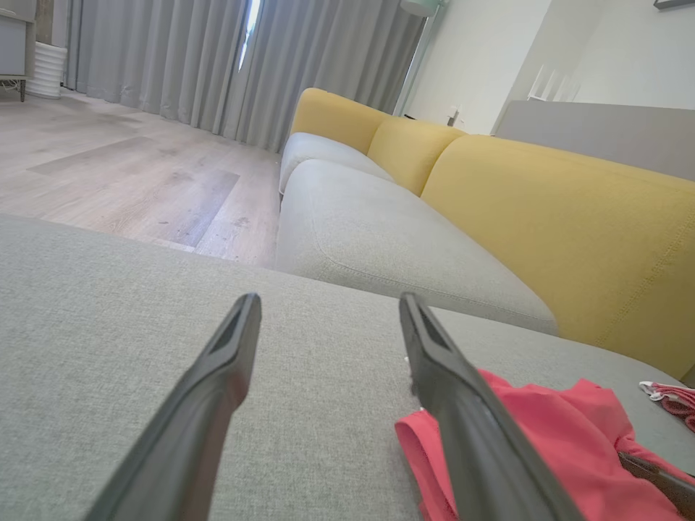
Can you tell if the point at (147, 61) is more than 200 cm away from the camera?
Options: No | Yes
Yes
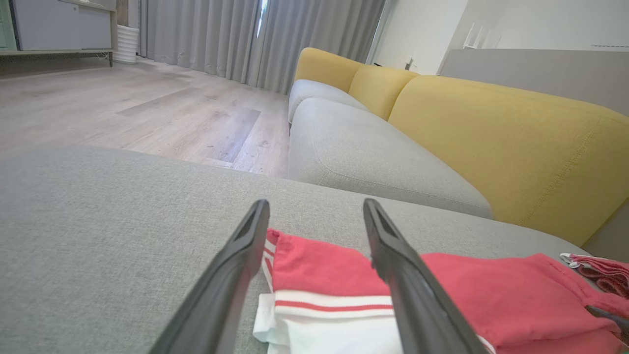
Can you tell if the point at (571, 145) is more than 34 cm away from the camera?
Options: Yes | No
Yes
